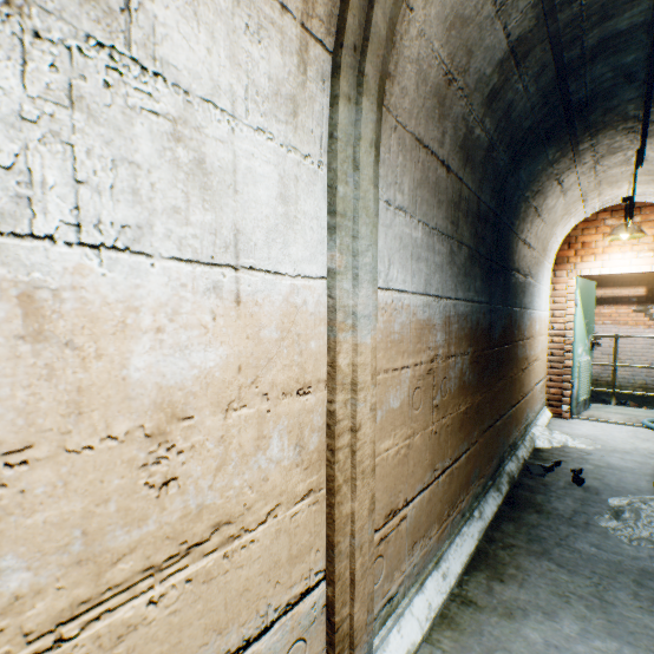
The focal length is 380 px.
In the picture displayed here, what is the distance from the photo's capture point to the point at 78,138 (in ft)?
2.10

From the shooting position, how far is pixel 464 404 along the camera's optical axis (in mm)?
2400

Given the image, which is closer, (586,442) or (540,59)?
(540,59)

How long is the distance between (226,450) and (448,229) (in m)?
1.70

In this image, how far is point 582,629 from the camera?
1736 millimetres

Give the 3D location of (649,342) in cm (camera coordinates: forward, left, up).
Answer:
(864, -744, -38)

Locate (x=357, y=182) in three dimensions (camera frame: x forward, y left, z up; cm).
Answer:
(123, -10, 46)

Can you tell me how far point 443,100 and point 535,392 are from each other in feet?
13.9

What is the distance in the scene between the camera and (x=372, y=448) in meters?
1.37

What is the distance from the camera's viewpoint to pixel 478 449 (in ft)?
8.88

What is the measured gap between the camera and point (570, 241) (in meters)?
5.54

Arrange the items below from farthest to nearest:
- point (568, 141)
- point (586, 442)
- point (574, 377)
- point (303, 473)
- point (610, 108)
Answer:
point (574, 377) → point (586, 442) → point (568, 141) → point (610, 108) → point (303, 473)

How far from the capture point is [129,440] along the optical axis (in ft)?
2.31

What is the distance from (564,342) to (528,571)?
4300mm

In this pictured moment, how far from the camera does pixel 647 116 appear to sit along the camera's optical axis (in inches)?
104

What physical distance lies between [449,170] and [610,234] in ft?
13.7

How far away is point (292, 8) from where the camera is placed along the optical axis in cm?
102

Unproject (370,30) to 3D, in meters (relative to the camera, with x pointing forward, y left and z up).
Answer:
(1.19, -0.13, 0.90)

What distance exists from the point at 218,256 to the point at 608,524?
129 inches

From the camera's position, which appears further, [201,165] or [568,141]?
[568,141]

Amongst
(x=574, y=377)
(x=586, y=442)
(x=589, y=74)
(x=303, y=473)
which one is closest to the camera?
(x=303, y=473)

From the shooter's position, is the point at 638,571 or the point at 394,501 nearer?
the point at 394,501

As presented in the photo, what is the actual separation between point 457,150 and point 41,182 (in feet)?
6.47
